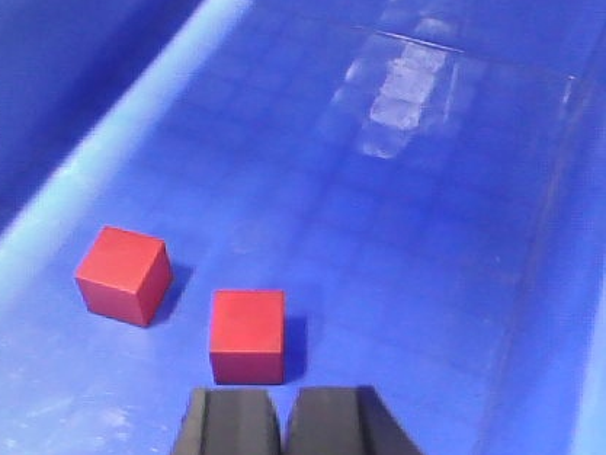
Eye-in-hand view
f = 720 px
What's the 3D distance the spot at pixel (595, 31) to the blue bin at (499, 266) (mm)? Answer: 190 millimeters
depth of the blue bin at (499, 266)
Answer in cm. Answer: 42.0 centimeters
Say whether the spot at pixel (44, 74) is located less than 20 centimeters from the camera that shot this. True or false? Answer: false
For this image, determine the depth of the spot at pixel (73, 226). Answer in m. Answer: 0.434 meters
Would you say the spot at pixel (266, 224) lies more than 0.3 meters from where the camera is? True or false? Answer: true
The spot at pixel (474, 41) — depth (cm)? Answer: 53.1 centimeters
